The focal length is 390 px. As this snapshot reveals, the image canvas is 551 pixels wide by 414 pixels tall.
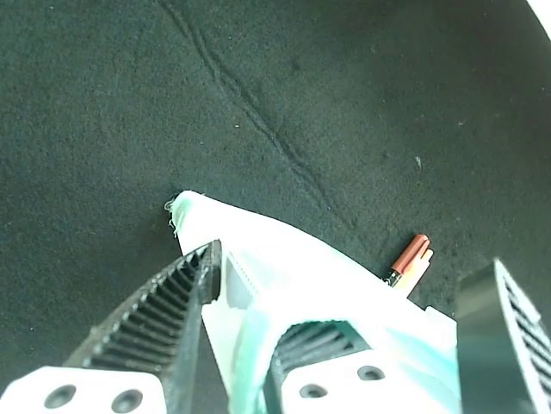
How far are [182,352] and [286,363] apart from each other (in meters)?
0.026

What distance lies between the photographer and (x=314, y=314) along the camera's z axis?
9.8 cm

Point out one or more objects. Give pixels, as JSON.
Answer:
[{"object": "pen", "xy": [412, 260]}]

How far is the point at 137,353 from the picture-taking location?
0.090m

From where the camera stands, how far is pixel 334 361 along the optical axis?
0.082m

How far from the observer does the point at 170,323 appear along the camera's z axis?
0.326 feet

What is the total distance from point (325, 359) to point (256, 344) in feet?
0.061

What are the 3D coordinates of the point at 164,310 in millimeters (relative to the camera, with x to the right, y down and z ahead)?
(-29, 28, 103)

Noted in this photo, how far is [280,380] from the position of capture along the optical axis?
81mm

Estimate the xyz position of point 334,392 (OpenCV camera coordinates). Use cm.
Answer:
(1.1, 3.6, 7.5)

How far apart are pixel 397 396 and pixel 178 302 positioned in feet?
0.198

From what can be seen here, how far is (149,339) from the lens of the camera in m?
0.094

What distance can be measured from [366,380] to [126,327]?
0.188ft

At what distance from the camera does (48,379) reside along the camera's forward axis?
0.249 ft

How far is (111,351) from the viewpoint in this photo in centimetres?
9.0
